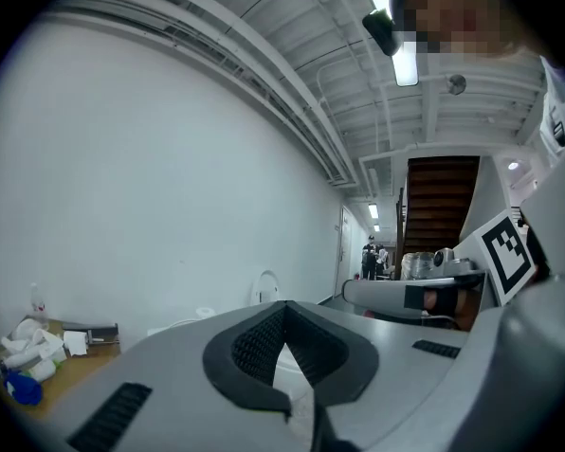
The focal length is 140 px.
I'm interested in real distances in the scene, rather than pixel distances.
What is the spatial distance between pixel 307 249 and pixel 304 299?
0.69 m

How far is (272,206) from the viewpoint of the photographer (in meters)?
1.36

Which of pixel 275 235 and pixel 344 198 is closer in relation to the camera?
pixel 275 235

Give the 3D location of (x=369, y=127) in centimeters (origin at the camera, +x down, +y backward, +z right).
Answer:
(-130.8, -150.4, 113.5)

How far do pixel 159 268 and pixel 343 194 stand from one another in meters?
3.42

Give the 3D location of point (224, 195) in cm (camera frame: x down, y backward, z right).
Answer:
(-21.9, -98.0, -41.8)

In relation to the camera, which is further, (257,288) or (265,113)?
(265,113)

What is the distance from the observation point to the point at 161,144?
0.64 metres

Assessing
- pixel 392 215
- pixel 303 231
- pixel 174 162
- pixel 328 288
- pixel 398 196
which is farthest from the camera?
pixel 392 215

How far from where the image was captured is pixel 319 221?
2.15 meters

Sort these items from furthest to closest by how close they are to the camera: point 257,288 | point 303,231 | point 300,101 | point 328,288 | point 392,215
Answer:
1. point 392,215
2. point 328,288
3. point 303,231
4. point 300,101
5. point 257,288

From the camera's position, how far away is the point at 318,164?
85.99 inches

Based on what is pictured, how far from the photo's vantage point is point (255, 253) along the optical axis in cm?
119.0

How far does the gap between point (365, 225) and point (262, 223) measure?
3.99m

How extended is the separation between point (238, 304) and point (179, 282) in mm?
498

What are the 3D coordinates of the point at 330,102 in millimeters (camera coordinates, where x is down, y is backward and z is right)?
(-1435, -1321, 548)

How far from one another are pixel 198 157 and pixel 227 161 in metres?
0.22

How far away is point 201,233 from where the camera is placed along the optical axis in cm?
85.0

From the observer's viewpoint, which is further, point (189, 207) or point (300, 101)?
point (300, 101)

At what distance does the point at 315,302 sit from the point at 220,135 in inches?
93.26

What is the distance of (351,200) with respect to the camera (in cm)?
328.3

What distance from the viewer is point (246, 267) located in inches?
43.80

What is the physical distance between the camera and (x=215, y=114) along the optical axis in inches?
34.99
